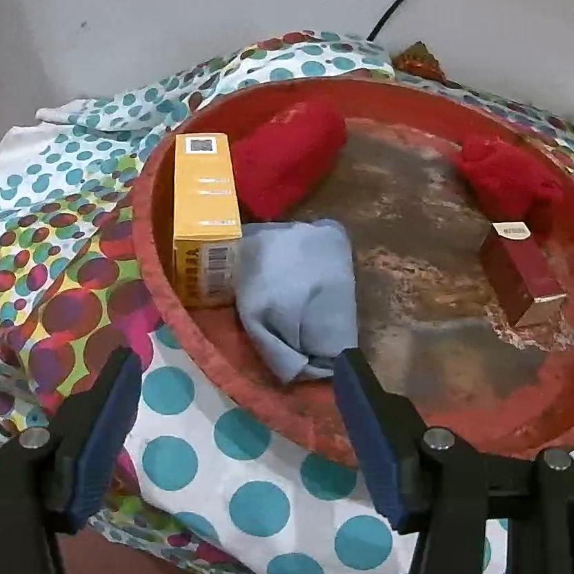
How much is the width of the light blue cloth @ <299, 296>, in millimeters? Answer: 55 mm.
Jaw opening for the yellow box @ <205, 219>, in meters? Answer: 0.031 m.
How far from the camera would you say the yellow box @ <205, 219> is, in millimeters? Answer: 192 mm.
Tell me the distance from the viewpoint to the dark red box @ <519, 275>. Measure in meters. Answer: 0.205 m.
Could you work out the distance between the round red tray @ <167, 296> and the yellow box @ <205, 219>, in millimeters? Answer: 39 mm.
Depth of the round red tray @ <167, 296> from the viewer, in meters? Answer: 0.178 m.
